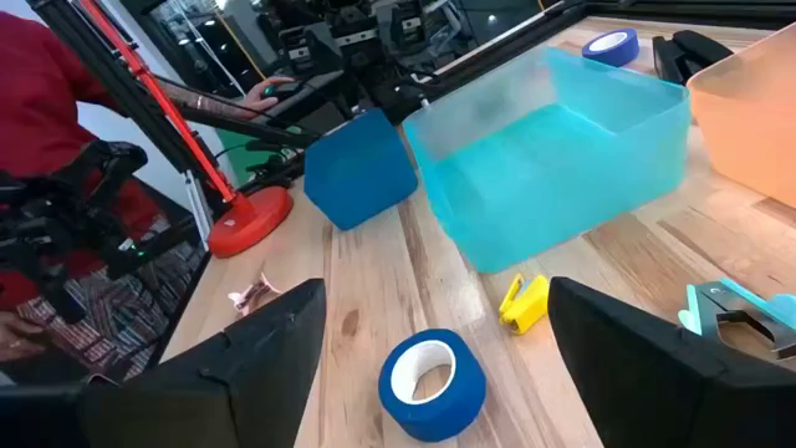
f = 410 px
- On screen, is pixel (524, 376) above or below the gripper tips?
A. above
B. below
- B
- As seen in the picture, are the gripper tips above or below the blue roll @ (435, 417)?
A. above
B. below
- A
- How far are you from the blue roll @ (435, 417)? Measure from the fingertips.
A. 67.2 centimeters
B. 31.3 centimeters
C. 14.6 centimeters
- C
